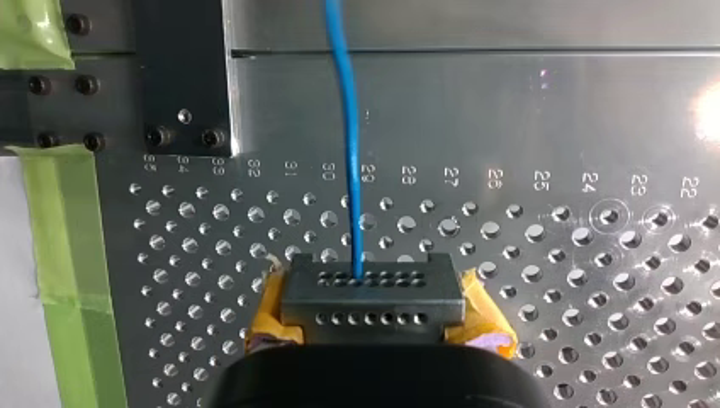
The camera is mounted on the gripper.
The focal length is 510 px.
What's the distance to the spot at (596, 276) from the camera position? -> Approx. 23.7cm.
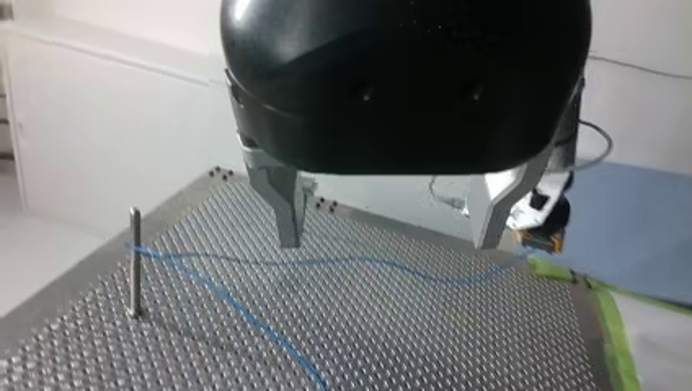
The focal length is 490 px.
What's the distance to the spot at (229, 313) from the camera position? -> Approx. 69.9cm.
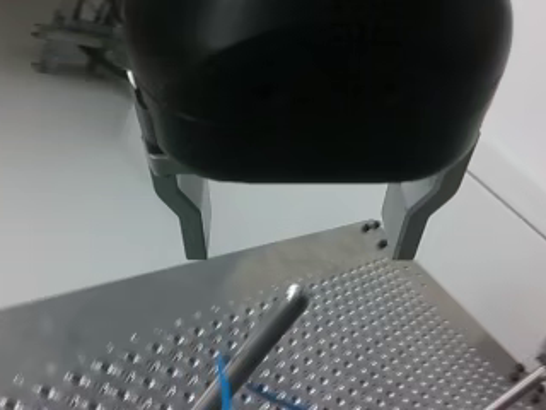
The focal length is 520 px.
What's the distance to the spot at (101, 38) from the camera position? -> Approx. 194.3cm.
